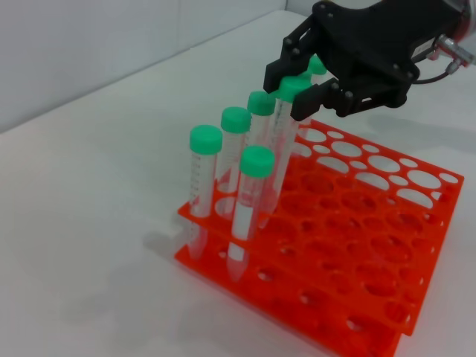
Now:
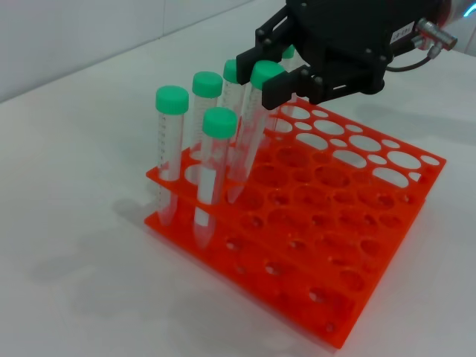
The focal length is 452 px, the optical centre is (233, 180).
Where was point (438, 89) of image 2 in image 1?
[452, 100]
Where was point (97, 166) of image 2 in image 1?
[122, 197]
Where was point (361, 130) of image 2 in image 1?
[377, 150]
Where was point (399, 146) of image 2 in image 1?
[416, 164]
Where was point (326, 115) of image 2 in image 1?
[342, 136]
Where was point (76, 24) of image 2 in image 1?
[93, 51]
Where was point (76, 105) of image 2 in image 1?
[97, 134]
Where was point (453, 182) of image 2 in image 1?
[474, 199]
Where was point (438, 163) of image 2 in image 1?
[457, 180]
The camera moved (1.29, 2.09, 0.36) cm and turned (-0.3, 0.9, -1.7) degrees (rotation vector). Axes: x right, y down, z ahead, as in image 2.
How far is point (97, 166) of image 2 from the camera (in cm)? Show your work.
Match in image 1: (122, 197)
Lens distortion: small
Corrected for the turn = (122, 197) rotated by (0.3, -0.9, 1.7) degrees = (114, 191)
Parallax in y = 191 - 166 = 25 px
Pixels from centre = 191 - 180 = 11 px
Depth = (focal length * move down - pixels from centre * move ahead) / parallax = (452 * 2.09 - 11 * 0.36) / 25 = (944.68 - 3.96) / 25 = 940.72 / 25 = 37.6 cm
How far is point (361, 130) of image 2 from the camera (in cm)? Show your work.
Match in image 1: (377, 150)
Lens distortion: small
Corrected for the turn = (377, 150) rotated by (0.3, -0.9, 1.7) degrees = (370, 152)
Parallax in y = 152 - 130 = 22 px
Pixels from centre = 152 - 180 = -28 px
Depth = (focal length * move down - pixels from centre * move ahead) / parallax = (452 * 2.09 - (-28) * 0.36) / 22 = (944.68 - (-10.08)) / 22 = 954.76 / 22 = 43.4 cm
